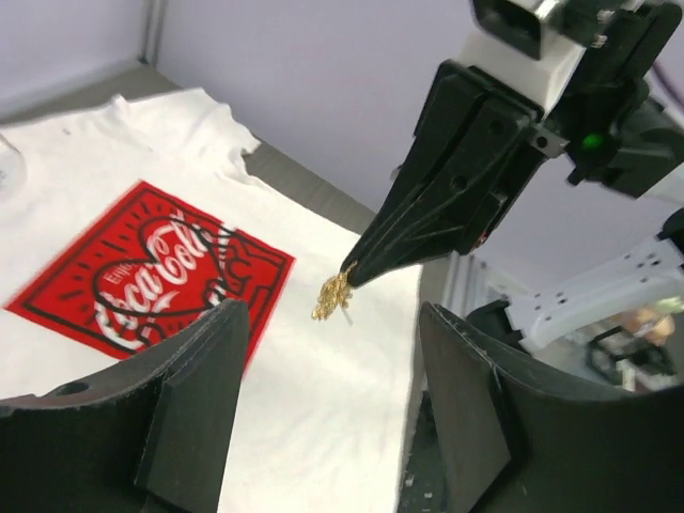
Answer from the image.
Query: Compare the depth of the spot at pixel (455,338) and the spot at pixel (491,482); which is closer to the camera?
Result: It's the spot at pixel (491,482).
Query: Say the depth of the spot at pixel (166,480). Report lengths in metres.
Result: It's about 0.079 meters away.
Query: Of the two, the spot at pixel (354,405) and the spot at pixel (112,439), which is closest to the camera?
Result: The spot at pixel (112,439) is in front.
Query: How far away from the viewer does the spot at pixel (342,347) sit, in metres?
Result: Roughly 0.582 meters from the viewpoint.
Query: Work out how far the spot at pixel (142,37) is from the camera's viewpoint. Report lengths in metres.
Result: Maybe 0.792 meters.
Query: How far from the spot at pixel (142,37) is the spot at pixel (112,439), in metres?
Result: My estimate is 0.926 meters.
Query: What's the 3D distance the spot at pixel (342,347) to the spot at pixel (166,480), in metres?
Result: Estimated: 0.511 meters.
